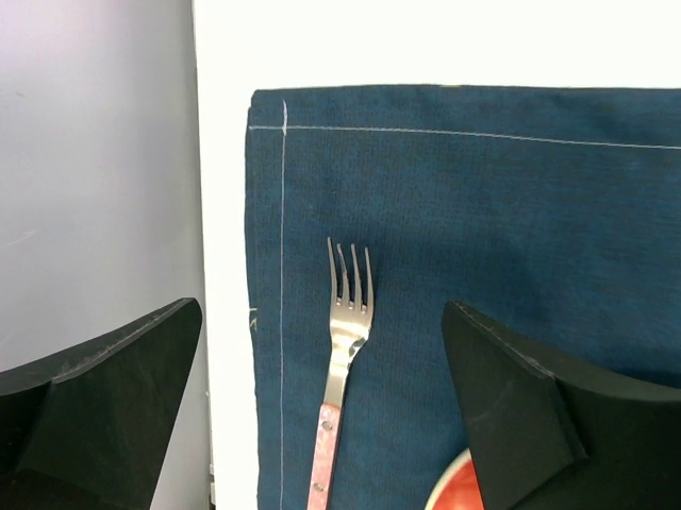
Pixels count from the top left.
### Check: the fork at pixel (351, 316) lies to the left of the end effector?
no

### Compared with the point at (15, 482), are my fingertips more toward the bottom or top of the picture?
top

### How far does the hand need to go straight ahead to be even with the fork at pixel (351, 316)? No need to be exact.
0.03 meters

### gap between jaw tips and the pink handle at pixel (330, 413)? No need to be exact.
0.11 meters

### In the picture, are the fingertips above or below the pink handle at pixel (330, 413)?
above

